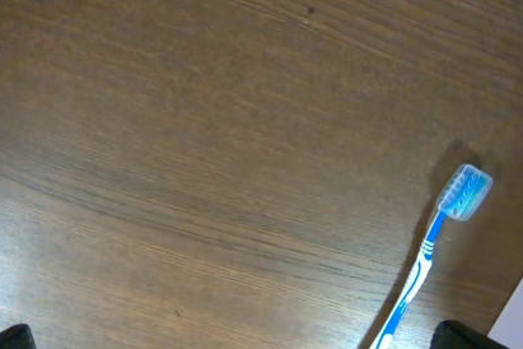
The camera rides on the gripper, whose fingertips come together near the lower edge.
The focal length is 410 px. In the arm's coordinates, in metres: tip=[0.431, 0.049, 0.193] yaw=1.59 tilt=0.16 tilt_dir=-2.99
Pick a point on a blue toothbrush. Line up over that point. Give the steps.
Blue toothbrush: at (468, 186)
Going straight down, the gripper lands at: (244, 162)
Error right in the image ≈ 0.151 m
Error up in the image ≈ -0.011 m
Image right, in the arm's axes = (cos(yaw), sin(yaw)) = (cos(1.59), sin(1.59)) = (-0.019, 1.000)
Image up, in the arm's axes = (-sin(yaw), cos(yaw)) = (-1.000, -0.019)
Move = error right × image right + error up × image up = 0.151 × (-0.019, 1.000) + (-0.011) × (-1.000, -0.019) = (0.008, 0.151) m
New position = tip + move = (0.431, 0.049) + (0.008, 0.151) = (0.439, 0.200) m
Distance to move = √(0.008² + 0.151²) = 0.151 m
Lined up before the move (within 0.02 m)? 0.151 ≥ 0.02, so no
